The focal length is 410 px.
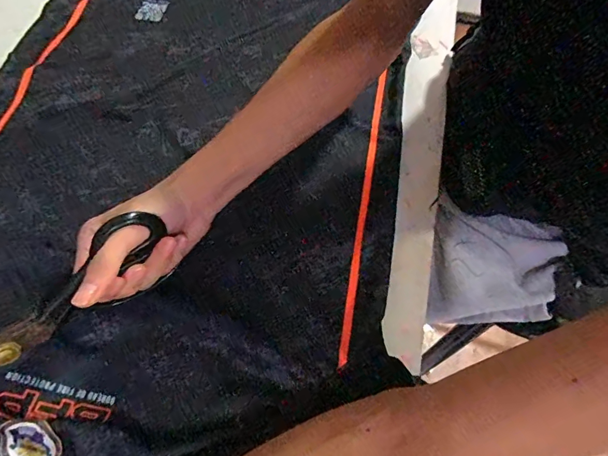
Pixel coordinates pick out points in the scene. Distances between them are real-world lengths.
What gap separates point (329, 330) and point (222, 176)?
6.27 inches

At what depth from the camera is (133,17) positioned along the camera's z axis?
0.56 m

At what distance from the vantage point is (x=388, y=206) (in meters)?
0.41

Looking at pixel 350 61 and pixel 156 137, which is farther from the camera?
pixel 156 137

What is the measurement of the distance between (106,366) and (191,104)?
0.30m

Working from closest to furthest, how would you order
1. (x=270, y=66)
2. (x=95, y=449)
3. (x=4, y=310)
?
(x=95, y=449), (x=4, y=310), (x=270, y=66)

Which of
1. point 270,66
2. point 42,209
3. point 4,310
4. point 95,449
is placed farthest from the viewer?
point 270,66

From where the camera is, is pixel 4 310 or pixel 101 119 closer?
pixel 4 310

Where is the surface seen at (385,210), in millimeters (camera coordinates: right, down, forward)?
(81, -17, 406)

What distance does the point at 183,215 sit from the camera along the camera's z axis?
32.8 centimetres

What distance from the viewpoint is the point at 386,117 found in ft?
1.50

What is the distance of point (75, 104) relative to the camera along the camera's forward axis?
0.48 metres

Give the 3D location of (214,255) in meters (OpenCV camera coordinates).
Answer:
(-0.086, 0.027, 0.392)

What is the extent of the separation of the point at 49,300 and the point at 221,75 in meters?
0.32

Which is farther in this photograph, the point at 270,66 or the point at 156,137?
the point at 270,66

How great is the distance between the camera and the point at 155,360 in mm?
344

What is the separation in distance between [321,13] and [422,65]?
0.16 m

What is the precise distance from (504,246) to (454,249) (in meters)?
0.05

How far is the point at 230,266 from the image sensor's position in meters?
0.39

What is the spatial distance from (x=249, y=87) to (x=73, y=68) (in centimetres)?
22.4

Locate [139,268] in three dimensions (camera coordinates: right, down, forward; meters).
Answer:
(-0.123, 0.030, 0.307)

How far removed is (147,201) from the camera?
12.35 inches

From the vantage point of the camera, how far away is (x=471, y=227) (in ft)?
1.53
